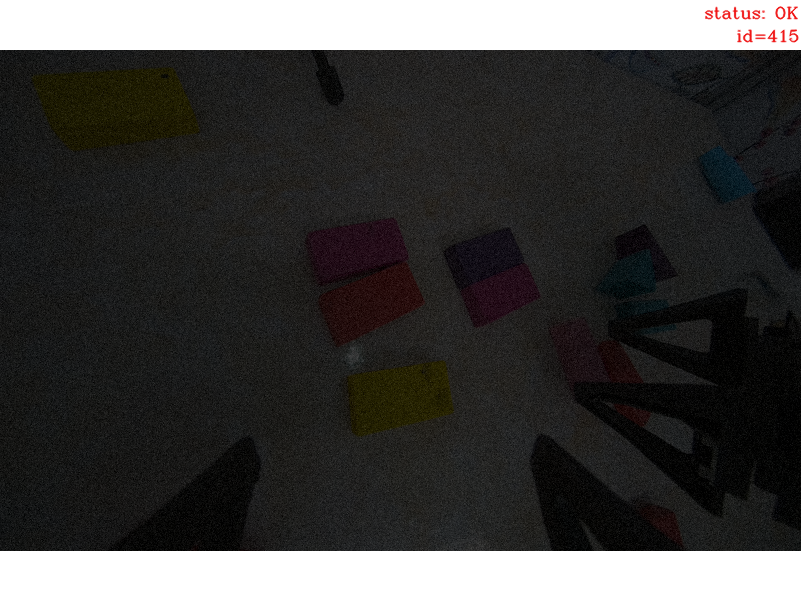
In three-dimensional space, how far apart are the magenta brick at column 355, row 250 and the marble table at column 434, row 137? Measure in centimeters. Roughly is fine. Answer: about 14 cm
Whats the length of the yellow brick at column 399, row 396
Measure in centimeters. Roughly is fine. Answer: about 6 cm
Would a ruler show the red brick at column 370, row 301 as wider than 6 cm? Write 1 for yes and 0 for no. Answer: 0
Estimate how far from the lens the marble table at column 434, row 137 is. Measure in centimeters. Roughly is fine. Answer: about 24 cm
